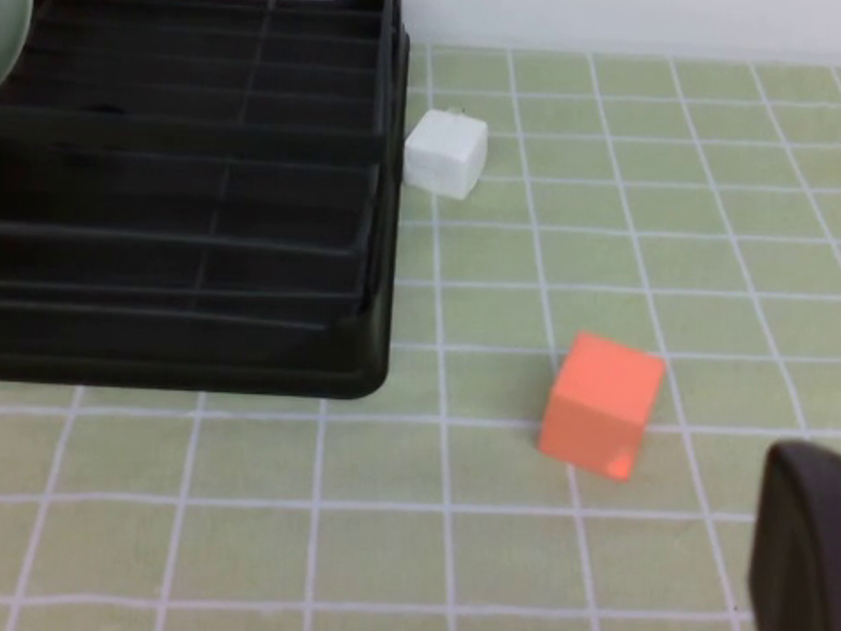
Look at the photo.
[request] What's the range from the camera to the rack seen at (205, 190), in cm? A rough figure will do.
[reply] 55cm.
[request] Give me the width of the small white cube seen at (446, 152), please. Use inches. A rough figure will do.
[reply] About 2in across.
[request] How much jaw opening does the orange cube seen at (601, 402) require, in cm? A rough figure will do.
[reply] I'd estimate 4cm.
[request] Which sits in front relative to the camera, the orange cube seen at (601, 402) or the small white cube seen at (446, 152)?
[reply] Going with the orange cube.
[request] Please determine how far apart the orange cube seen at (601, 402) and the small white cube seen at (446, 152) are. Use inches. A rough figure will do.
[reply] Straight line: 8in.
